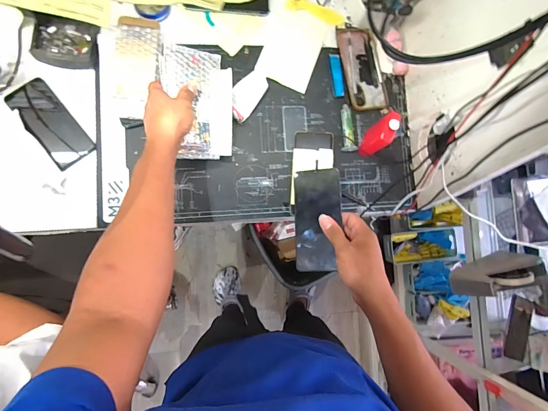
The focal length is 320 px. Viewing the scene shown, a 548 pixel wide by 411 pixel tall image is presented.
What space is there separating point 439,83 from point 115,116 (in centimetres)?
56.5

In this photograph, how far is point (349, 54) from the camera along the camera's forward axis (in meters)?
0.616

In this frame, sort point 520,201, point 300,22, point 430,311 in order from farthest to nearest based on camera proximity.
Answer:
point 430,311 > point 520,201 > point 300,22

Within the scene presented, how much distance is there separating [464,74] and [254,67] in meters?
0.354

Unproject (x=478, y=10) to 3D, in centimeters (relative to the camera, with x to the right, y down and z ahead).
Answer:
(28.6, -27.4, 43.5)

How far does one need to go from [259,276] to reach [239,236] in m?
0.194

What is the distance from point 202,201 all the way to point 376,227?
964 millimetres

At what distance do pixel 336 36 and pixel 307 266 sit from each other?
1.498ft

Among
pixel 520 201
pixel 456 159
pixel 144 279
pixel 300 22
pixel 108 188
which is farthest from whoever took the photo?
pixel 520 201

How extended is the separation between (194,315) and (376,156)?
3.314 feet

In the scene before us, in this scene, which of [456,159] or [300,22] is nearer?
[456,159]

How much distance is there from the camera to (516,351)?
2.744 feet

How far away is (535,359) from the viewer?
79.7cm

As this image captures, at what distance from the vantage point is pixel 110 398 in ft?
0.809

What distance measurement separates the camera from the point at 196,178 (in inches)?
22.78

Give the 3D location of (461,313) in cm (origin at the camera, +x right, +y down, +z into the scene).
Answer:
(60.7, 34.8, 100.4)

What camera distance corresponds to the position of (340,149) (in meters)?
0.612

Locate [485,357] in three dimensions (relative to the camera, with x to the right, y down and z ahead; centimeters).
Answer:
(53.1, 38.2, 77.9)

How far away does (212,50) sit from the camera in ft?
1.928

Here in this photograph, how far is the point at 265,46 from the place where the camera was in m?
0.610

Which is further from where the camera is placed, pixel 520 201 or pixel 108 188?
pixel 520 201

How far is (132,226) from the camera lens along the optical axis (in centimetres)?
37.2

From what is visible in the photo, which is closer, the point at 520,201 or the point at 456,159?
the point at 456,159
